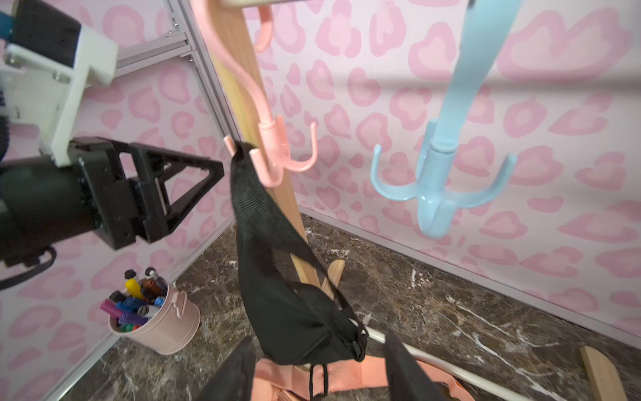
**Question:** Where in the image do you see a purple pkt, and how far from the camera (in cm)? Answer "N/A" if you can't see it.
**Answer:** N/A

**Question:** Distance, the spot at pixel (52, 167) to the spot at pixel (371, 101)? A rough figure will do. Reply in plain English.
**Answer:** The distance from the spot at pixel (52, 167) to the spot at pixel (371, 101) is 38 centimetres.

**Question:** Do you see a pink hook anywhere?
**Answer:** yes

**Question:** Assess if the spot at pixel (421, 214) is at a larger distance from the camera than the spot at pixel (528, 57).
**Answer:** no

